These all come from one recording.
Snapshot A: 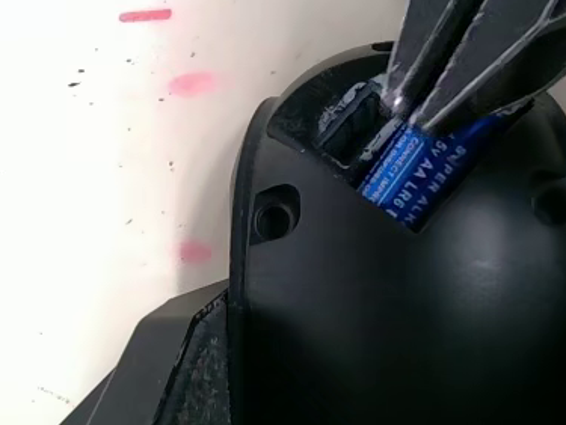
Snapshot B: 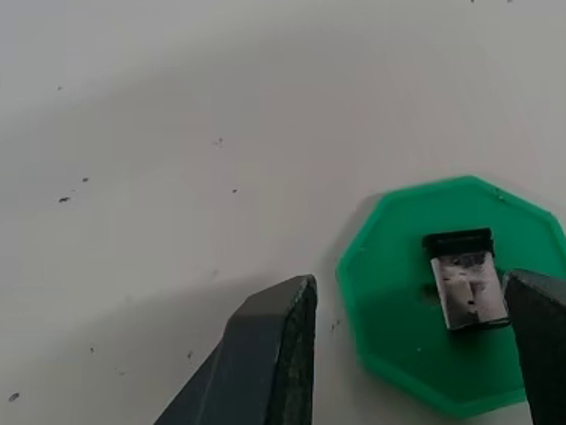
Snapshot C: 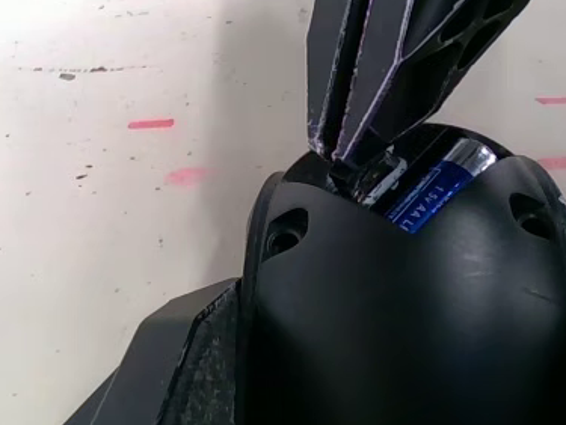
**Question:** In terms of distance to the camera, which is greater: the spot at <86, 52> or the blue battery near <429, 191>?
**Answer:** spot at <86, 52>

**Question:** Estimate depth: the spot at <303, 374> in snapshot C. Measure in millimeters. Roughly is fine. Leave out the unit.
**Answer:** 81

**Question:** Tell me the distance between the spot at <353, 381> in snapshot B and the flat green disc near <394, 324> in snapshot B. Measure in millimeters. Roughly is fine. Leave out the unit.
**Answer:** 13

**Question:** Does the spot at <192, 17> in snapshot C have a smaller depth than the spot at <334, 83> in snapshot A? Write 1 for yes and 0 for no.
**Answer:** 0

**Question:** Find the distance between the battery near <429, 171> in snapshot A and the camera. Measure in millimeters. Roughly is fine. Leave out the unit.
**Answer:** 80

